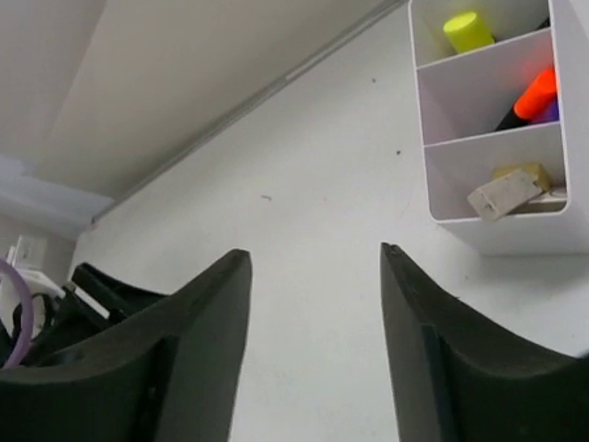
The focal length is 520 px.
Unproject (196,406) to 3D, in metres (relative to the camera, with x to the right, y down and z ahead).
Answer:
(-0.017, 0.032, 0.094)

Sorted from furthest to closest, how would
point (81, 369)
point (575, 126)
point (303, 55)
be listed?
point (303, 55) → point (575, 126) → point (81, 369)

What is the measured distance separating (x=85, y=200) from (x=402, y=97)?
0.727 m

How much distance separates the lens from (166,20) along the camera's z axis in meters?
0.641

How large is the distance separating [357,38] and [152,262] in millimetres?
412

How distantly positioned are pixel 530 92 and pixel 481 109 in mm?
56

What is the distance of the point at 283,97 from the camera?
0.675 metres

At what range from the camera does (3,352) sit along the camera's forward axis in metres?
0.385

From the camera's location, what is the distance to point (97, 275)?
0.471 meters

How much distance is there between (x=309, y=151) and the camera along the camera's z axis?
1.926ft

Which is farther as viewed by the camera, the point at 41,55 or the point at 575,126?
the point at 41,55

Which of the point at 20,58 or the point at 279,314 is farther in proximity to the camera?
the point at 20,58

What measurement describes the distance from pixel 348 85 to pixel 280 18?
0.140 meters

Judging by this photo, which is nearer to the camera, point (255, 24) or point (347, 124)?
point (347, 124)

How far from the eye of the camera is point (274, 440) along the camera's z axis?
462mm

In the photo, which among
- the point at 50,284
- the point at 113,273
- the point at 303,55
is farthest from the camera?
the point at 113,273

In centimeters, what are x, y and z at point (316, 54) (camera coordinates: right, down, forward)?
(2.8, -21.7, 66.1)

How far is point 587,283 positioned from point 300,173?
1.087 ft

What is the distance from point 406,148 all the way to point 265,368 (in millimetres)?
249

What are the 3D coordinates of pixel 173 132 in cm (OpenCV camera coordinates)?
(-19.2, -14.2, 83.6)

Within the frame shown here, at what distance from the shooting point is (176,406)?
0.082m

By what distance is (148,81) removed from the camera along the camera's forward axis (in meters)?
0.734

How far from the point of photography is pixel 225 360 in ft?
0.378
